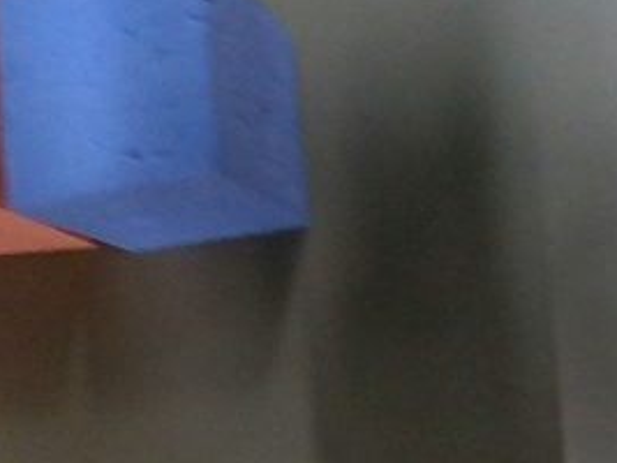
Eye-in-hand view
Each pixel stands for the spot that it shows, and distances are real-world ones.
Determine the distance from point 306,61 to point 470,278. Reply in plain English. The vector from point 306,61 to point 470,278 has a length of 3.5 inches.
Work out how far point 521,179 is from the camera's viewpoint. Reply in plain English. In this image, the depth of point 521,179 is roughly 10.1 inches.
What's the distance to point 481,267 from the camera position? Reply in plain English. The distance between the lens and point 481,267 is 10.1 inches.
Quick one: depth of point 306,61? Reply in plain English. Point 306,61 has a depth from the camera of 11.5 inches.
